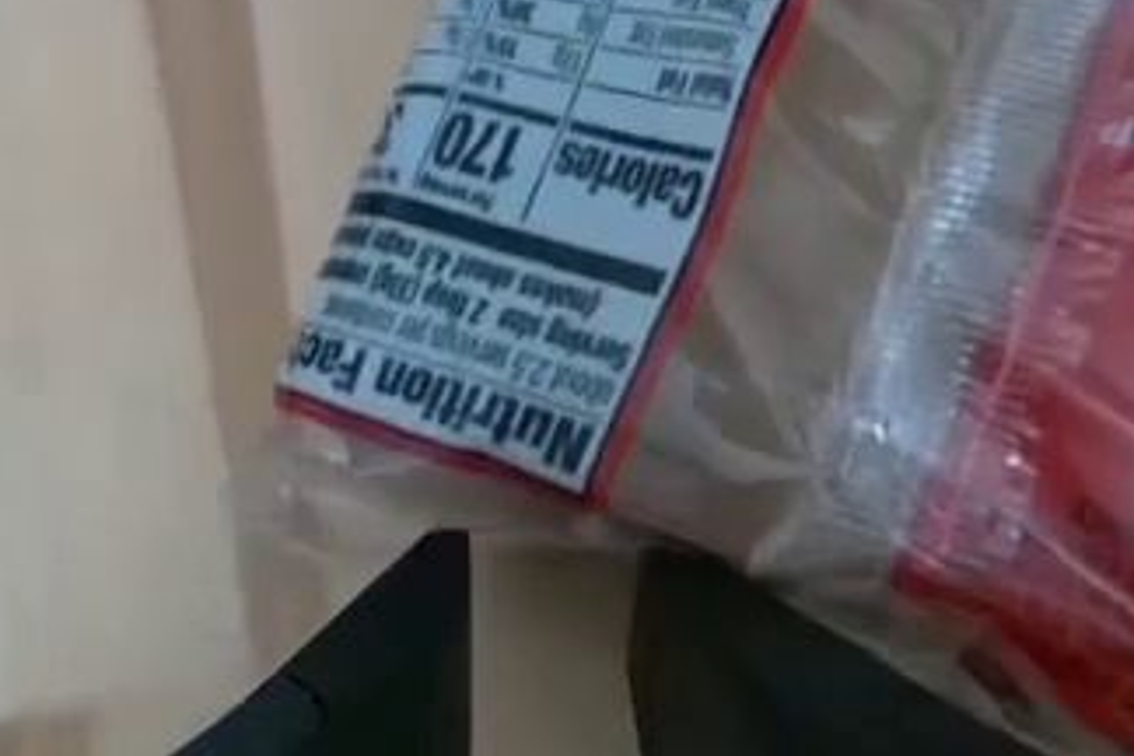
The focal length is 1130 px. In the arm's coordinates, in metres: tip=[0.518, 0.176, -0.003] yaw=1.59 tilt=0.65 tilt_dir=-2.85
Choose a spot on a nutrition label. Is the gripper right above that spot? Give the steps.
Nutrition label: pixel (544, 169)
Where the gripper would land: (561, 580)
Error right in the image: about 0.003 m
Error up in the image: about 0.029 m
Image right, in the arm's axes = (cos(yaw), sin(yaw)) = (cos(1.59), sin(1.59)) = (-0.019, 1.000)
Image up, in the arm's axes = (-sin(yaw), cos(yaw)) = (-1.000, -0.019)
Move = error right * image right + error up * image up = 0.003 * (-0.019, 1.000) + 0.029 * (-1.000, -0.019) = (-0.029, 0.002) m
Target = tip + move = (0.518, 0.176) + (-0.029, 0.002) = (0.489, 0.178) m
Distance to move = sqrt((-0.029)^2 + 0.002^2) = 0.029 m
Lined up (within 0.02 m)? 0.029 >= 0.02, so no
